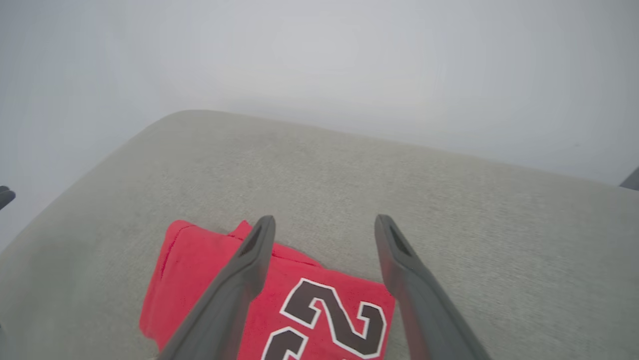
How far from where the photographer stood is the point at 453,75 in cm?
43.7

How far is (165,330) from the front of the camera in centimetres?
20.9

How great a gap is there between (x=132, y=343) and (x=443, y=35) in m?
0.604

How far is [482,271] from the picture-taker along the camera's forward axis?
9.58 inches

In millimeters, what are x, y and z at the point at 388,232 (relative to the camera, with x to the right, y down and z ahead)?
(26, 20, 91)

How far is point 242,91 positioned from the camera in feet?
2.300

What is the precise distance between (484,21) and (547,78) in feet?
0.448

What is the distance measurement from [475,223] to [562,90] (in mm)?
299

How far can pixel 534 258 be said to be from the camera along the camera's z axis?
0.246 meters

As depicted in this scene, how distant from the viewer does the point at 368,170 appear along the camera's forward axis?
1.190ft

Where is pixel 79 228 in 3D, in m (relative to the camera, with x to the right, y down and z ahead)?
(-0.389, 0.081, 0.383)

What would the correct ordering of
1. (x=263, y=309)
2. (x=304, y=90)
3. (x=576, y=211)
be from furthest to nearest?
(x=304, y=90) → (x=576, y=211) → (x=263, y=309)

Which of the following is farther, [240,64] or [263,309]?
[240,64]

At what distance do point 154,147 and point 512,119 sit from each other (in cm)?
71.1

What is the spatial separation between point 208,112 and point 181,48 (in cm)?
25.9

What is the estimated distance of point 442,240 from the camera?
27.0 cm

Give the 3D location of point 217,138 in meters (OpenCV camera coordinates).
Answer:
(-0.204, -0.079, 0.492)

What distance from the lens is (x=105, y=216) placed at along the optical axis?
1.268 ft

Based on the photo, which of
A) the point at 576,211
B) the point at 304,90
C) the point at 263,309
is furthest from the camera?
the point at 304,90

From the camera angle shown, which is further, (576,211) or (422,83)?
(422,83)

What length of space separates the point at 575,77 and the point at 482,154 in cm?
19.2

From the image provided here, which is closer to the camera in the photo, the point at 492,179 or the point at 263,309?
the point at 263,309

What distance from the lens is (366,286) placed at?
223mm
